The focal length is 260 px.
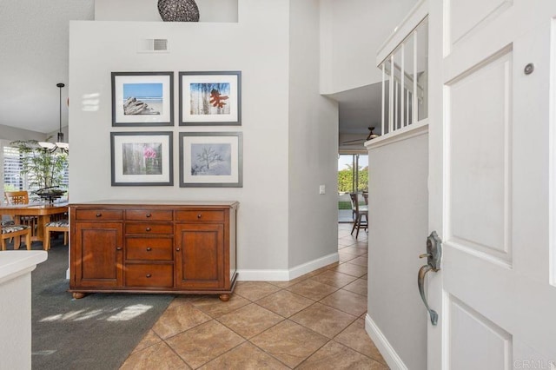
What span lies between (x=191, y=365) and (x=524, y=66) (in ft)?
7.09

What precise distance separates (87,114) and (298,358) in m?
3.49

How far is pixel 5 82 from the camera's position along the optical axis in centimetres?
502

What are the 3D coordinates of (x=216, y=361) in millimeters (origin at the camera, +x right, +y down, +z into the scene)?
(-412, 1190, 1742)

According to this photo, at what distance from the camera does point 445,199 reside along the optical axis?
89cm

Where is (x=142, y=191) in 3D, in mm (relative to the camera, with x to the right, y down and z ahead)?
(-1655, 80, 3170)

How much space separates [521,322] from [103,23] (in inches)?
170

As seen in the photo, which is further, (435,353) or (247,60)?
(247,60)

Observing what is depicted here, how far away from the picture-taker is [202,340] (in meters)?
1.98

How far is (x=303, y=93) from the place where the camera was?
3365 mm

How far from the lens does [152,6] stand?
11.3 ft

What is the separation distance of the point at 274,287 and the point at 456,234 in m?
2.42

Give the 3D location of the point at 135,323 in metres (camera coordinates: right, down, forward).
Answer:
(-1.21, 1.18, 2.20)

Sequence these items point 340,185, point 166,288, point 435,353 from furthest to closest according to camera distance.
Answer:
point 340,185
point 166,288
point 435,353

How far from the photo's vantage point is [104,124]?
3156mm

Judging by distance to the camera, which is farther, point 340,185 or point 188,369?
point 340,185

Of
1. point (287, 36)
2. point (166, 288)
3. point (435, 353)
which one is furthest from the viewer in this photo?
point (287, 36)

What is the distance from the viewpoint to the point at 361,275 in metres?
3.34

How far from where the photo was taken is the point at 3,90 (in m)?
5.18

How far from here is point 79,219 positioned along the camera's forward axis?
2615 mm

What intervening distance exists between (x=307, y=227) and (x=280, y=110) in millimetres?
1541

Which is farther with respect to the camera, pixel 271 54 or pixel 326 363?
pixel 271 54

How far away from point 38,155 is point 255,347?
25.3ft
